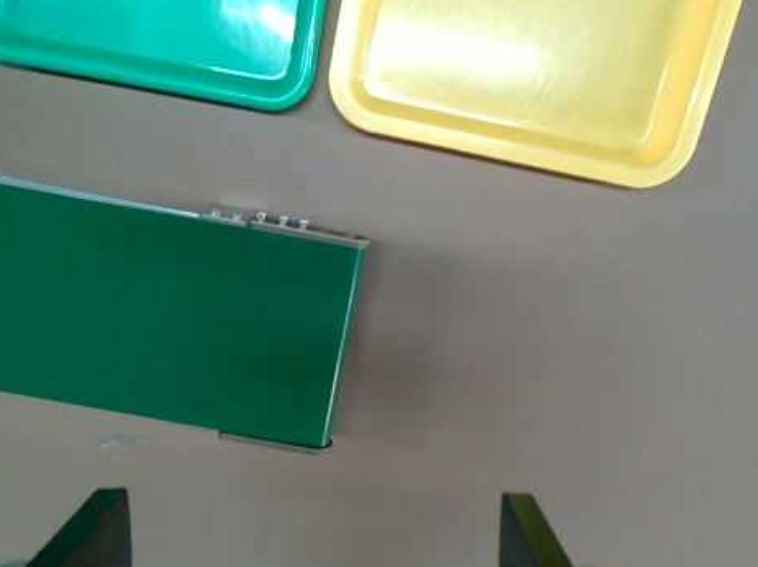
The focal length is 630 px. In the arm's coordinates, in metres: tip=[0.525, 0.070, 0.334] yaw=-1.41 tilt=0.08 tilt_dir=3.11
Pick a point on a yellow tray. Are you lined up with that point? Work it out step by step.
Yellow tray: at (538, 17)
Spot straight below the gripper: (349, 288)
Gap right in the image ≈ 0.136 m
Gap up in the image ≈ 0.186 m
Image right, in the arm's axes = (cos(yaw), sin(yaw)) = (cos(-1.41), sin(-1.41)) = (0.160, -0.987)
Image up, in the arm's axes = (-sin(yaw), cos(yaw)) = (0.987, 0.160)
Move = gap right · image right + gap up · image up = 0.136 · (0.160, -0.987) + 0.186 · (0.987, 0.160) = (0.205, -0.104) m
Goal = tip + move = (0.525, 0.070) + (0.205, -0.104) = (0.730, -0.034) m
Distance to move = √(0.205² + (-0.104)²) = 0.230 m
Lined up (within 0.02 m)? 0.230 ≥ 0.02, so no
